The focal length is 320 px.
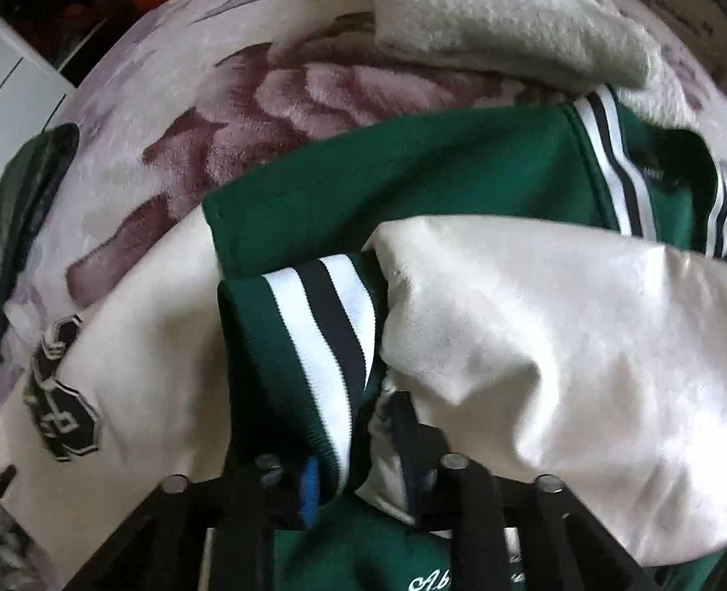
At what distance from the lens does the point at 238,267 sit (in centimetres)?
15.0

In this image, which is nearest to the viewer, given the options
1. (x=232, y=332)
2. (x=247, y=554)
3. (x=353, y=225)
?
(x=247, y=554)

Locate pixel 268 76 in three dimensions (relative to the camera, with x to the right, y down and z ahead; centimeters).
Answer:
(-8.1, -18.9, 21.9)

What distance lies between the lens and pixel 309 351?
3.78 inches

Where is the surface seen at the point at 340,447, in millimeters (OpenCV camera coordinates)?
(-7, 46, 90)

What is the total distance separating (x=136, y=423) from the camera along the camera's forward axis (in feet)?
0.468

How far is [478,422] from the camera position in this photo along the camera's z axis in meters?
0.113

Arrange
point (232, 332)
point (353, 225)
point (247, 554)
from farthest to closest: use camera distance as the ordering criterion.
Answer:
point (353, 225) → point (232, 332) → point (247, 554)

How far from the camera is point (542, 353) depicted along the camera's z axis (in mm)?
113

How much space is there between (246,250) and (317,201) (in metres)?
0.042

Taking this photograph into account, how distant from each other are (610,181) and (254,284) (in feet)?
0.698

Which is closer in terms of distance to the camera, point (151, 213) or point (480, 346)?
point (480, 346)

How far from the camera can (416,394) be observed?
11.9 cm

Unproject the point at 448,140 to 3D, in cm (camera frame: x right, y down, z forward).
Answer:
(4.6, -8.5, 15.6)

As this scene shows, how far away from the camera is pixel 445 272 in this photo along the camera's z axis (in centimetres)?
11.8

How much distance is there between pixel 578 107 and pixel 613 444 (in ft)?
0.695

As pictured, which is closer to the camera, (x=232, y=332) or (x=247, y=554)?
(x=247, y=554)

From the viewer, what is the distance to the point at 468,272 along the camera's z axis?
119mm

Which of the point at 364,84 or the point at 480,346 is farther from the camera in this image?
the point at 364,84

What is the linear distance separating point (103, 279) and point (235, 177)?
13.4cm

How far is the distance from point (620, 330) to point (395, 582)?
16.1 centimetres

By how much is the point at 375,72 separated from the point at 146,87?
283mm

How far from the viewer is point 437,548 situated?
105 millimetres
